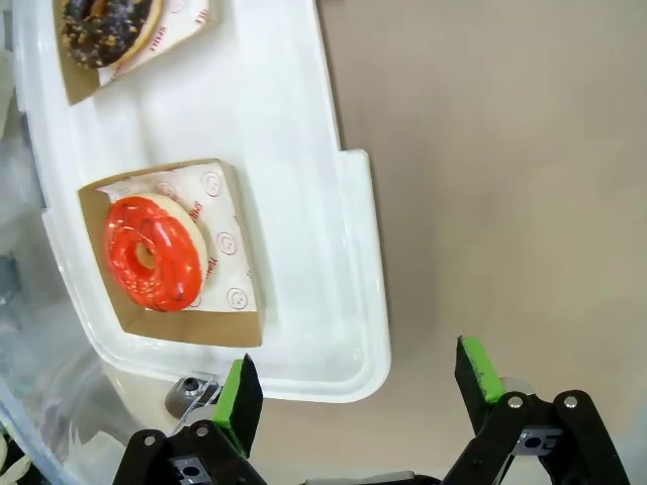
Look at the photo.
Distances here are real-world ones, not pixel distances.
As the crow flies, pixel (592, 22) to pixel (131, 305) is 15.8 inches.
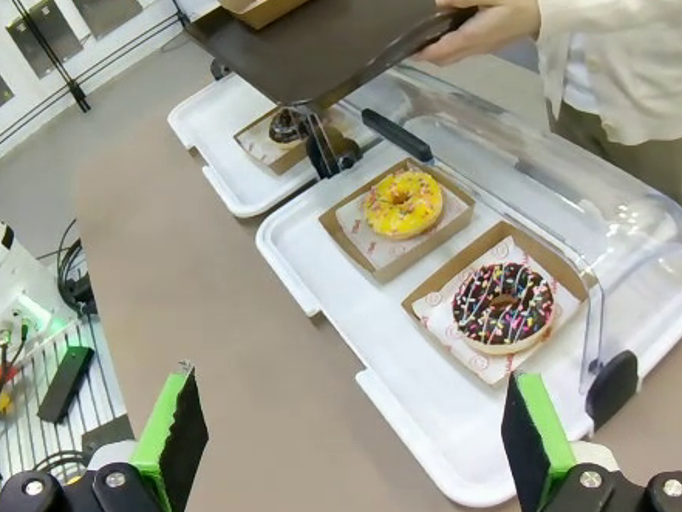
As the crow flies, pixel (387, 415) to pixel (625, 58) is 20.3 inches.
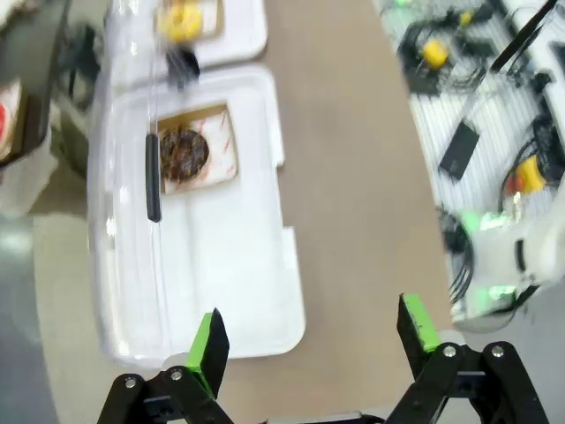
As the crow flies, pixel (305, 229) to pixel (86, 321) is 51.2 inches.
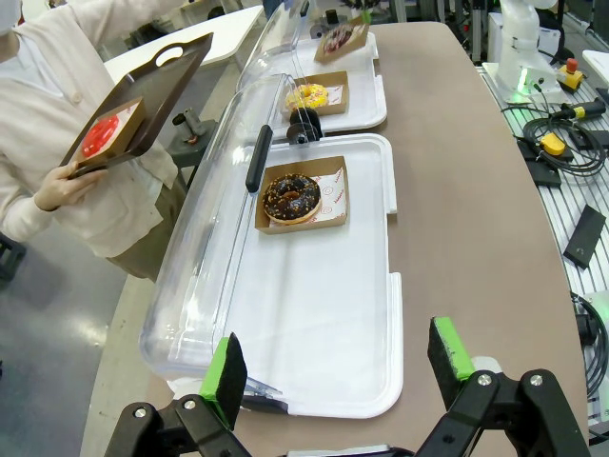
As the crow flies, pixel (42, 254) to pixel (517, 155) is 111.2 inches.
